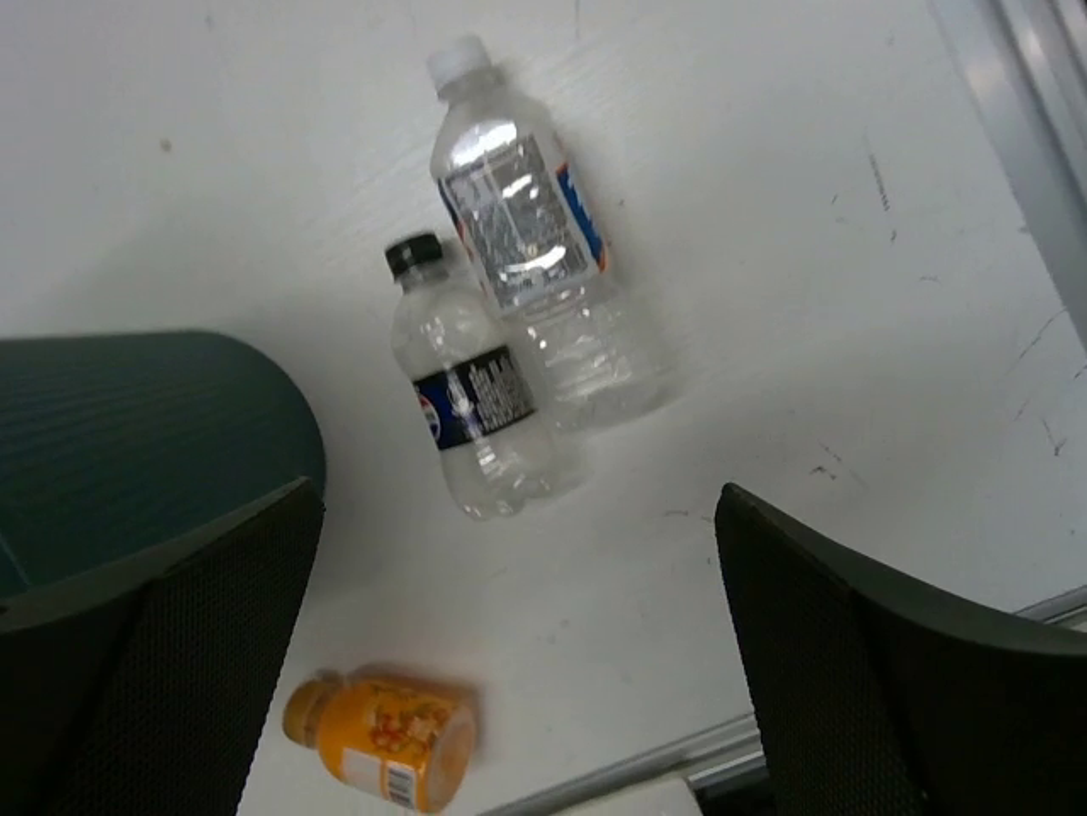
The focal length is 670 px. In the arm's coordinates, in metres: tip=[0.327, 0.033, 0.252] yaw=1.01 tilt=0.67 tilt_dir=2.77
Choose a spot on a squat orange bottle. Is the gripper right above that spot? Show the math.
Squat orange bottle: at (394, 738)
Going straight down, the gripper lands at: (596, 353)
Error right in the image ≈ -0.108 m
Error up in the image ≈ -0.223 m
Image right, in the arm's axes = (cos(yaw), sin(yaw)) = (cos(1.01), sin(1.01)) = (0.532, 0.847)
Image up, in the arm's axes = (-sin(yaw), cos(yaw)) = (-0.847, 0.532)
Move = error right × image right + error up × image up = -0.108 × (0.532, 0.847) + (-0.223) × (-0.847, 0.532) = (0.131, -0.210) m
Target = tip + move = (0.327, 0.033) + (0.131, -0.210) = (0.458, -0.177) m
Distance to move = √(0.131² + (-0.210)²) = 0.248 m
Lined up (within 0.02 m)? 0.248 ≥ 0.02, so no
